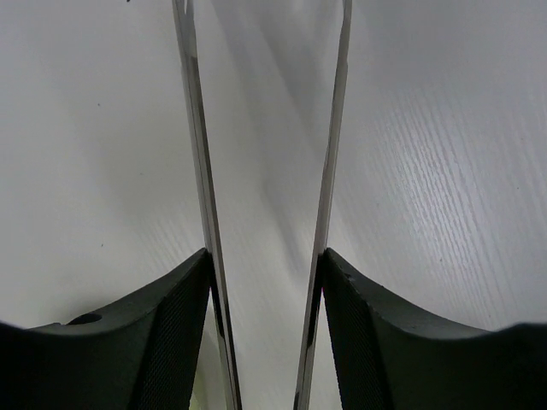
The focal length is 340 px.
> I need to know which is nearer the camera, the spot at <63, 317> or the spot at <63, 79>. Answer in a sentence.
From the camera's viewpoint, the closer of the spot at <63, 317> and the spot at <63, 79> is the spot at <63, 79>.
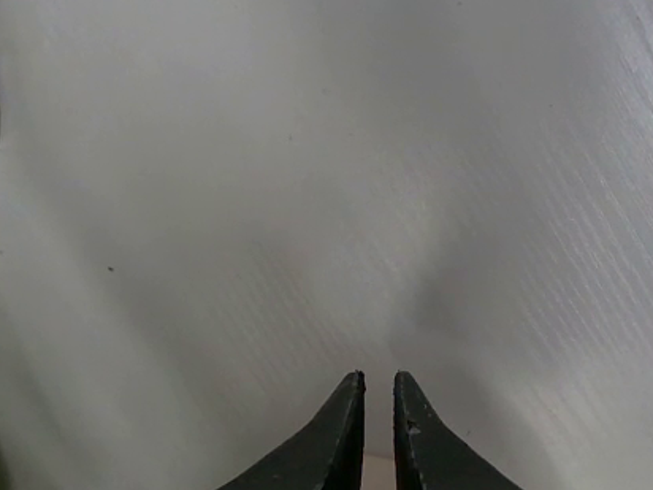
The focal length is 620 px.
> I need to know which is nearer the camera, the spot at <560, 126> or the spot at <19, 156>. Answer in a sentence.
From the camera's viewpoint, the closer of the spot at <560, 126> and the spot at <19, 156> is the spot at <560, 126>.
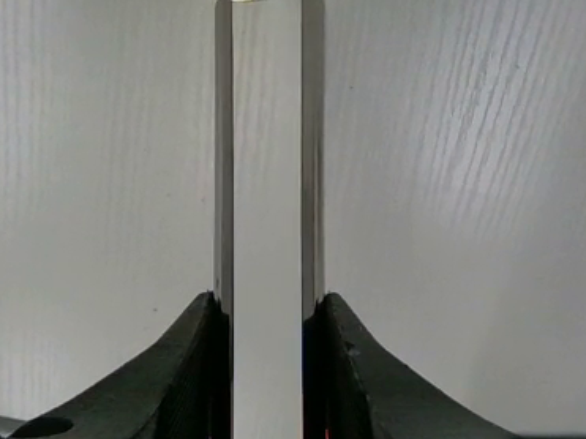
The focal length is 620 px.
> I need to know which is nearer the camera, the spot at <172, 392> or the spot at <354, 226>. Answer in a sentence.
From the camera's viewpoint, the closer of the spot at <172, 392> and the spot at <354, 226> is the spot at <172, 392>.
